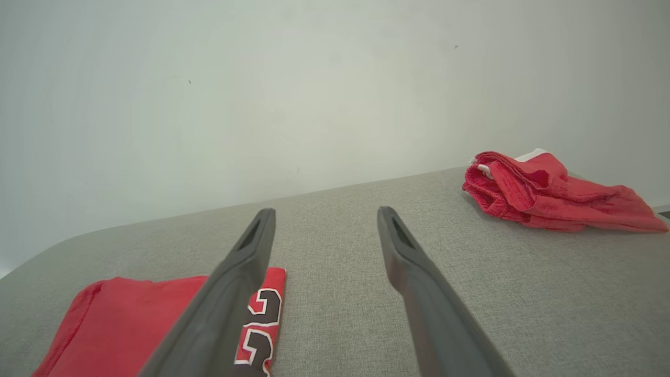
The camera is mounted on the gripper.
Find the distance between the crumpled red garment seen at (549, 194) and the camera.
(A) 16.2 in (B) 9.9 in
(B) 9.9 in

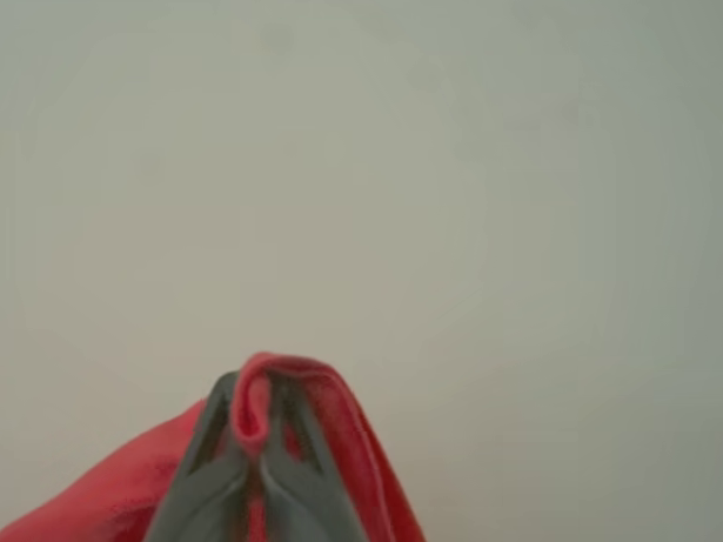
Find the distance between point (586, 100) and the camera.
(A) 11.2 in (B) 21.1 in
(A) 11.2 in

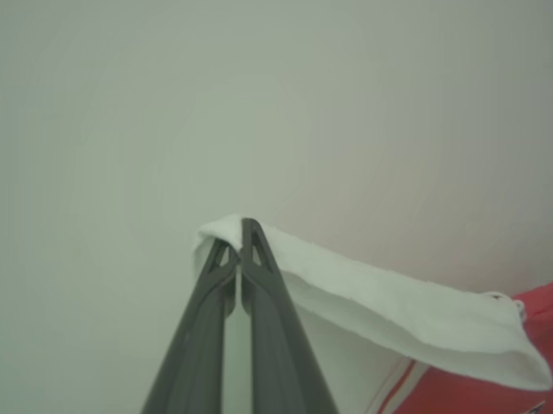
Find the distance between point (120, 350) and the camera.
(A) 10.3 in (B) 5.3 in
(A) 10.3 in

